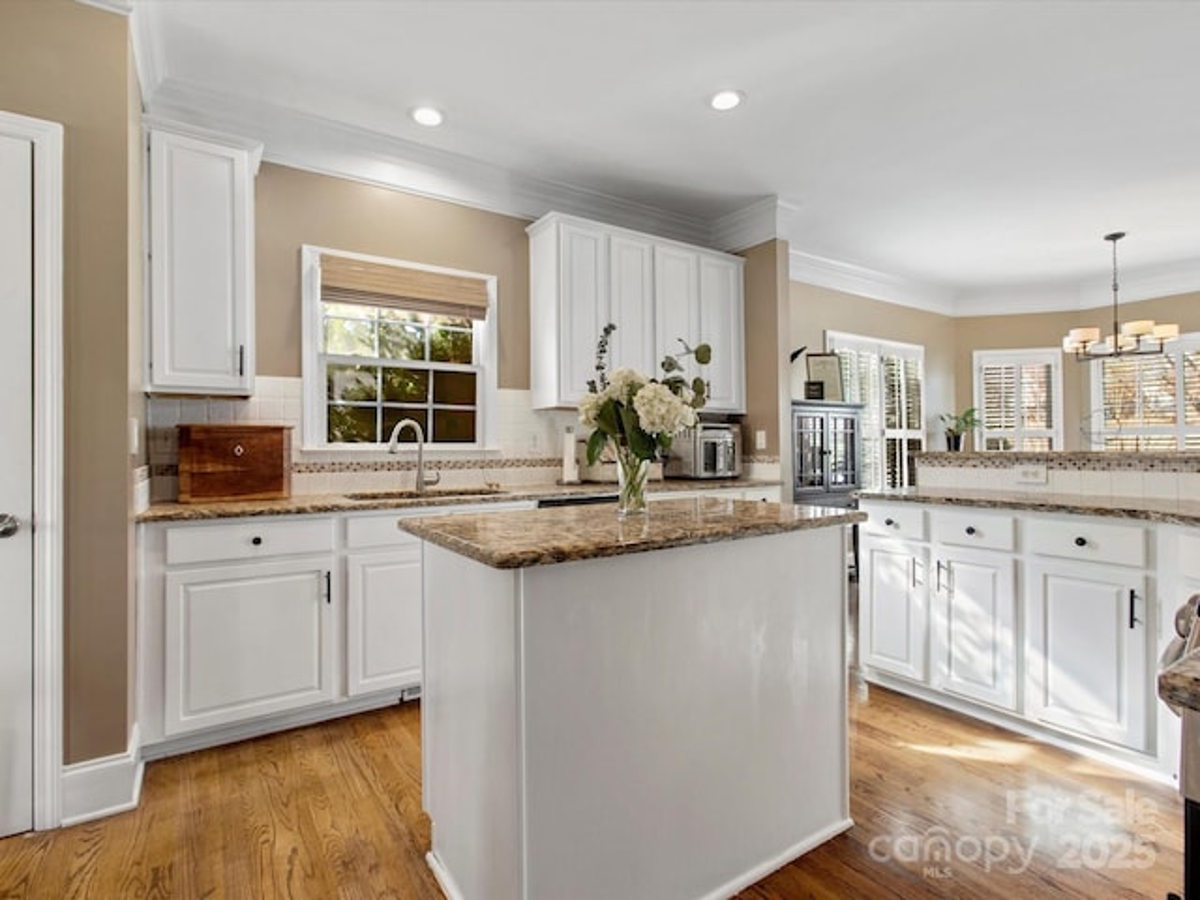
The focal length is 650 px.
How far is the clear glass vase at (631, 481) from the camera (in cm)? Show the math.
Opposite edges: (625, 447), (625, 516)
Actual size ≈ 20.5 cm
Size in pixels = 516 - 447 = 69 px
Depth = focal length · actual size / size in pixels = 650 · 20.5 / 69 = 193.1 cm
